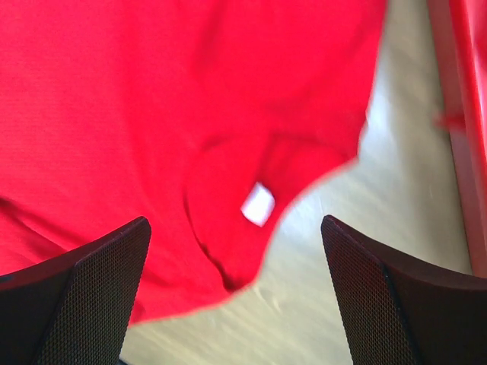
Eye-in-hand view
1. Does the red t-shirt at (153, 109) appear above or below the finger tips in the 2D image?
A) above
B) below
A)
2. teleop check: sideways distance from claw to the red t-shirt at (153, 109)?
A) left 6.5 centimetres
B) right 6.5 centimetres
A)
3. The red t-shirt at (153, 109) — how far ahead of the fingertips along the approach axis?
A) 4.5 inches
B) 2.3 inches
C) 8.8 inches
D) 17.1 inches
A)
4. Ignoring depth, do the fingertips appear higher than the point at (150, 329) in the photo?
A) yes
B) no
A)
